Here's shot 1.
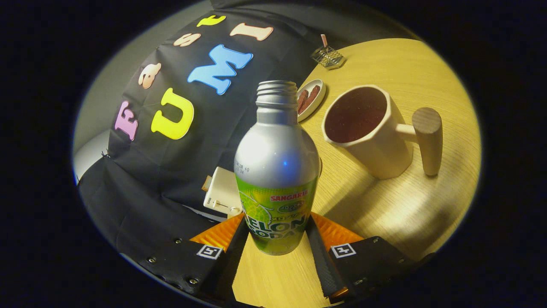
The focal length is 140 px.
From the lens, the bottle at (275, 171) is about 77 mm away.
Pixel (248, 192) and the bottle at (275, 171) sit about 27 mm from each other.
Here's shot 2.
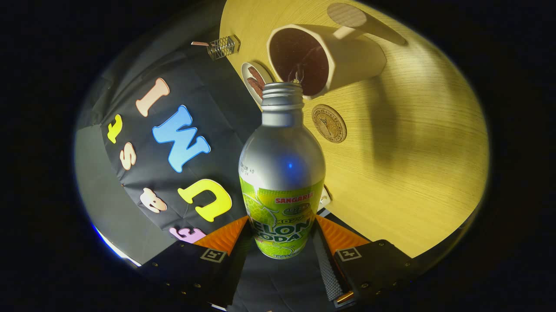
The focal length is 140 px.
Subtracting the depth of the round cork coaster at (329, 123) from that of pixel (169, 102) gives 275 mm.
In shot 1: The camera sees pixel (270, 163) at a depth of 77 mm.
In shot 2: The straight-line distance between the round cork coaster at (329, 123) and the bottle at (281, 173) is 198 mm.
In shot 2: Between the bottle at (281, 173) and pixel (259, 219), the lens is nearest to the bottle at (281, 173).
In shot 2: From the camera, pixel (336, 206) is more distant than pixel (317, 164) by 346 mm.
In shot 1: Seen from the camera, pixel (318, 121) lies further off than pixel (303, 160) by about 253 mm.
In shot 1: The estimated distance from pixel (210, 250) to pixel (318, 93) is 427 mm.
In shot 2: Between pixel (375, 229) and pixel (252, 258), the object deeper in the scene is pixel (252, 258).
